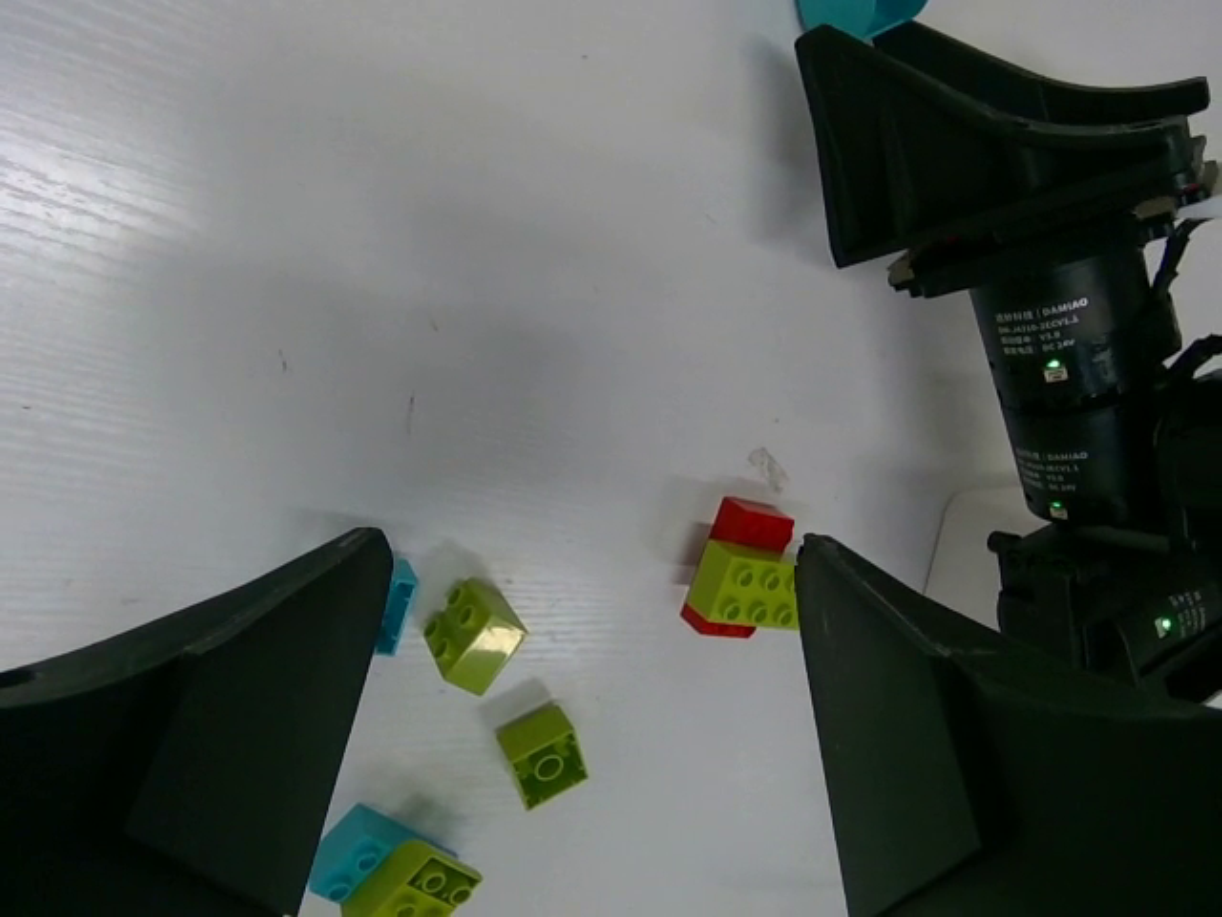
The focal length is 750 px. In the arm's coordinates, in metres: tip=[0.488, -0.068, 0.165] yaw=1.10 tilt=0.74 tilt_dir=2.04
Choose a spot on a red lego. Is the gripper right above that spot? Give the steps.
Red lego: at (745, 524)
Spot straight below the gripper: (406, 402)
Offset right in the picture ≈ 0.144 m
Offset up in the picture ≈ -0.068 m
Picture right, in the arm's axes = (cos(yaw), sin(yaw)) = (cos(1.10), sin(1.10)) = (0.454, 0.891)
Picture up, in the arm's axes = (-sin(yaw), cos(yaw)) = (-0.891, 0.454)
Move = offset right × picture right + offset up × picture up = 0.144 × (0.454, 0.891) + (-0.068) × (-0.891, 0.454) = (0.126, 0.097) m
Target = tip + move = (0.488, -0.068) + (0.126, 0.097) = (0.614, 0.029) m
Distance to move = √(0.126² + 0.097²) = 0.159 m
Lined up (within 0.02 m)? 0.159 ≥ 0.02, so no
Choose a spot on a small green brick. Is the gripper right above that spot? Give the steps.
Small green brick: at (472, 639)
Spot straight below the gripper: (406, 402)
Offset right in the picture ≈ 0.011 m
Offset up in the picture ≈ -0.086 m
Picture right, in the arm's axes = (cos(yaw), sin(yaw)) = (cos(1.10), sin(1.10)) = (0.454, 0.891)
Picture up, in the arm's axes = (-sin(yaw), cos(yaw)) = (-0.891, 0.454)
Move = offset right × picture right + offset up × picture up = 0.011 × (0.454, 0.891) + (-0.086) × (-0.891, 0.454) = (0.082, -0.029) m
Target = tip + move = (0.488, -0.068) + (0.082, -0.029) = (0.570, -0.097) m
Distance to move = √(0.082² + (-0.029)²) = 0.087 m
Lined up (within 0.02 m)? 0.087 ≥ 0.02, so no
